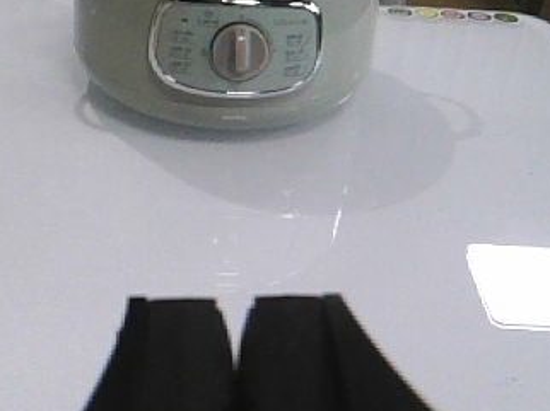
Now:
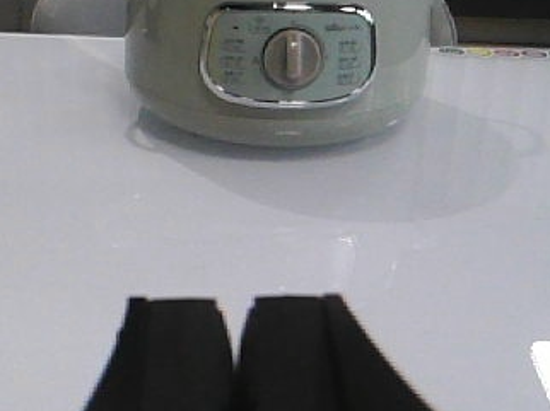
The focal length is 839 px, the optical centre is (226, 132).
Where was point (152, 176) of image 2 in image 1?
[101, 160]
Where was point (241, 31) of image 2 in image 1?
[190, 24]
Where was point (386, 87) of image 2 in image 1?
[332, 74]
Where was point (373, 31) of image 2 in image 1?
[320, 24]
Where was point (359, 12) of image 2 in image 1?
[307, 7]
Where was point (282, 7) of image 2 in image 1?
[231, 2]
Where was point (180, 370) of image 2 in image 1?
on the gripper
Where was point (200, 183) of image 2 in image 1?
[148, 168]
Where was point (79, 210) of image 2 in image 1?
[28, 200]
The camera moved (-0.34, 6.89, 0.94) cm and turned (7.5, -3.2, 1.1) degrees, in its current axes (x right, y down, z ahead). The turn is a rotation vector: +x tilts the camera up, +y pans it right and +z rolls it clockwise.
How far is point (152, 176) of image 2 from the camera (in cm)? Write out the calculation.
Match in image 1: (101, 160)
Lens distortion: small
With the camera's turn undone = (101, 160) rotated by (-7.5, 3.2, -1.1) degrees = (149, 272)
Shift in y = 272 - 176 = 96 px
Pixels from centre = 272 - 132 = 140 px
Depth = (focal length * move down - pixels from centre * move ahead) / shift = (839 * 6.89 - 140 * 0.94) / 96 = (5780.71 - 131.6) / 96 = 5649.11 / 96 = 58.8 cm
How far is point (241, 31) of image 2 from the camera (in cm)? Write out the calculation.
Match in image 1: (190, 24)
Lens distortion: small
With the camera's turn undone = (190, 24) rotated by (-7.5, 3.2, -1.1) degrees = (236, 135)
Shift in y = 135 - 31 = 104 px
Pixels from centre = 135 - 132 = 3 px
Depth = (focal length * move down - pixels from centre * move ahead) / shift = (839 * 6.89 - 3 * 0.94) / 104 = (5780.71 - 2.82) / 104 = 5777.89 / 104 = 55.6 cm
